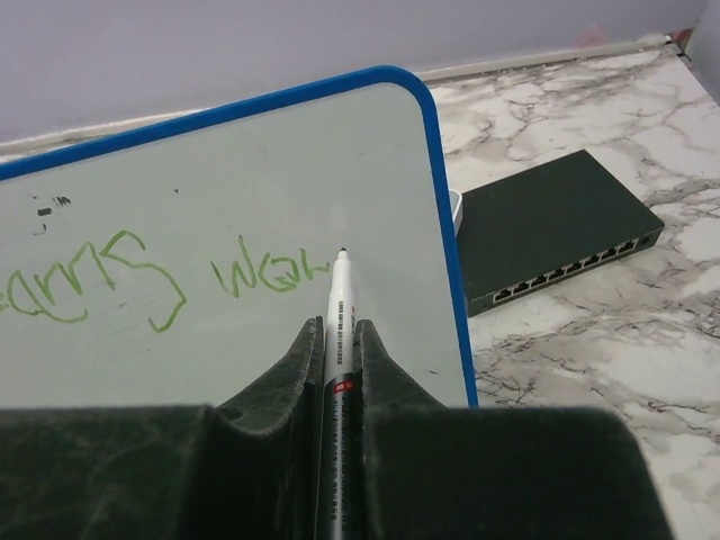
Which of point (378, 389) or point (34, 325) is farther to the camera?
point (34, 325)

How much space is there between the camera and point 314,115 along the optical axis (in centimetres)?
17.8

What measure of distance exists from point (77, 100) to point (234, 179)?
56.5 centimetres

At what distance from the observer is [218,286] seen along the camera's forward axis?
0.207m

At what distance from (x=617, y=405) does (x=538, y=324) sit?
71 millimetres

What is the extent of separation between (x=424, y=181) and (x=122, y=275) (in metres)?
0.144

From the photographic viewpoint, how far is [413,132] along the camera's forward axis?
18.3 centimetres

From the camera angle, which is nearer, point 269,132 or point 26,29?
point 269,132

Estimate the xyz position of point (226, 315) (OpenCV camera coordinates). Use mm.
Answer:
(-66, 20, 214)

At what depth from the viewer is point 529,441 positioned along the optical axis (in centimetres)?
3.3

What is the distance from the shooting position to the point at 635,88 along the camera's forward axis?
1.489ft

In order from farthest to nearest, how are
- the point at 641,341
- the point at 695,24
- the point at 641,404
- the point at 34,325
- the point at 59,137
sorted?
the point at 59,137, the point at 695,24, the point at 641,341, the point at 641,404, the point at 34,325

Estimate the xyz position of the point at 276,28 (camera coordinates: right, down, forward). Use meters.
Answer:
(-0.103, -0.290, 0.518)

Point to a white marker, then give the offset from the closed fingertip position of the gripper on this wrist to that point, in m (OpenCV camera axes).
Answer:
(339, 309), offset (-0.002, -0.007, 0.001)

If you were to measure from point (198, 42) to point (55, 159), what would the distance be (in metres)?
0.430

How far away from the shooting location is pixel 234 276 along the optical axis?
20.5 centimetres

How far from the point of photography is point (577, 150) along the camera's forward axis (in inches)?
16.34

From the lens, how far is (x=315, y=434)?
9.5 cm
